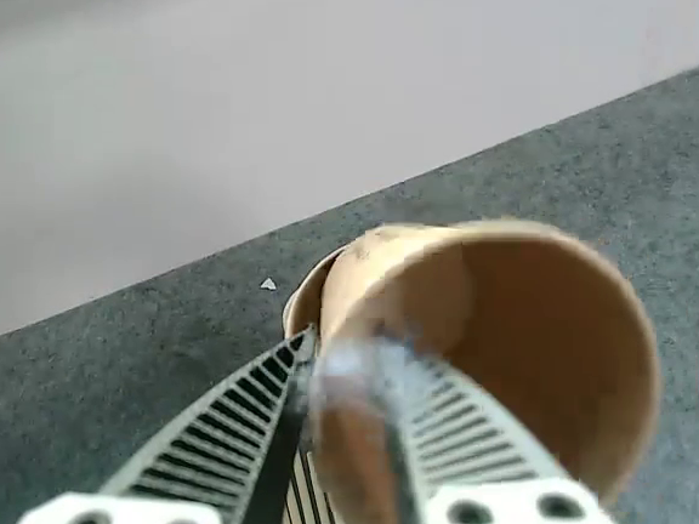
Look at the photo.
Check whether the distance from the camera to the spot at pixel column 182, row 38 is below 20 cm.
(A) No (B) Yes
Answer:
(A)
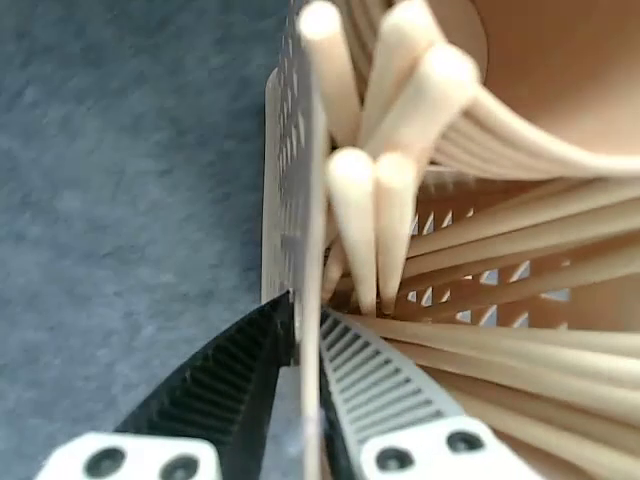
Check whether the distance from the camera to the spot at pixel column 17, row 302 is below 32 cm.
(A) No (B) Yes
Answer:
(B)
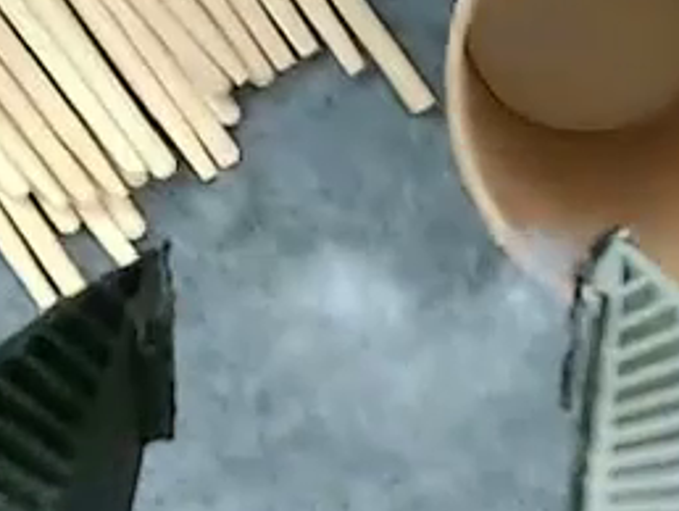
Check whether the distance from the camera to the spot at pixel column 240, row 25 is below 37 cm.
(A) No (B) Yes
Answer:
(B)
